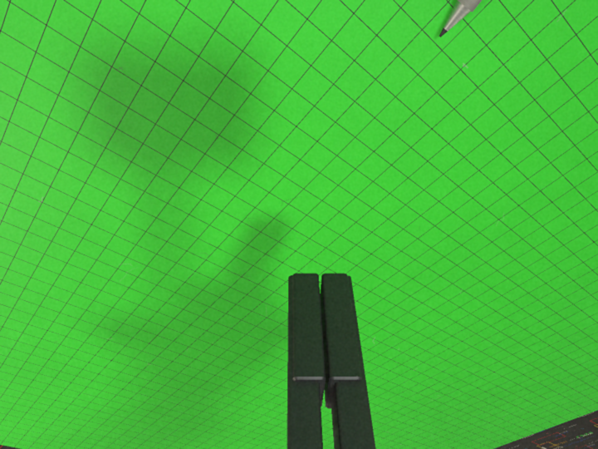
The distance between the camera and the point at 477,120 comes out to 19.8 centimeters.
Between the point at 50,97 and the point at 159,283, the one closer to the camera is the point at 50,97.
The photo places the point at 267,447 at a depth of 46.2 centimeters.
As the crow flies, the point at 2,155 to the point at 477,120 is 23.2 centimeters.
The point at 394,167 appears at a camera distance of 21.4 centimeters.
